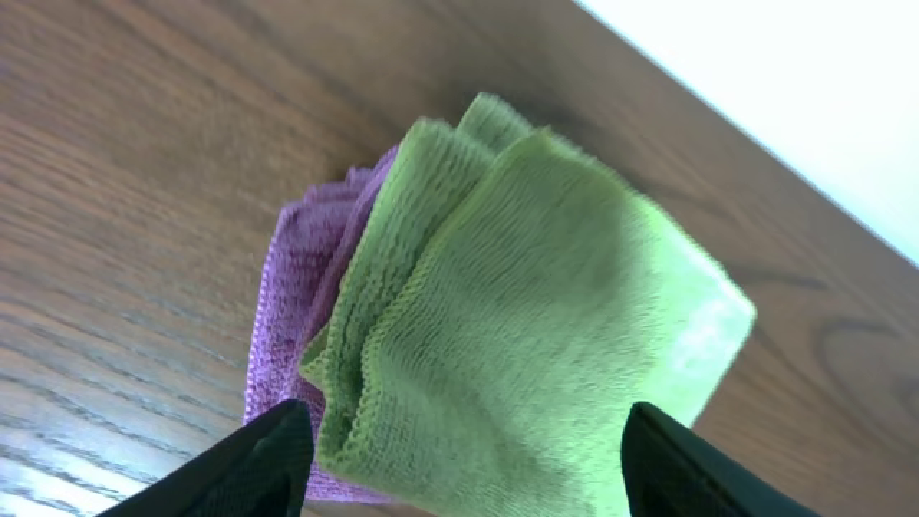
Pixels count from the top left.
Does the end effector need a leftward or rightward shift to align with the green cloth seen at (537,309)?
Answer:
right
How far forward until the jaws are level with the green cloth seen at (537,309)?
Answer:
2.4 inches
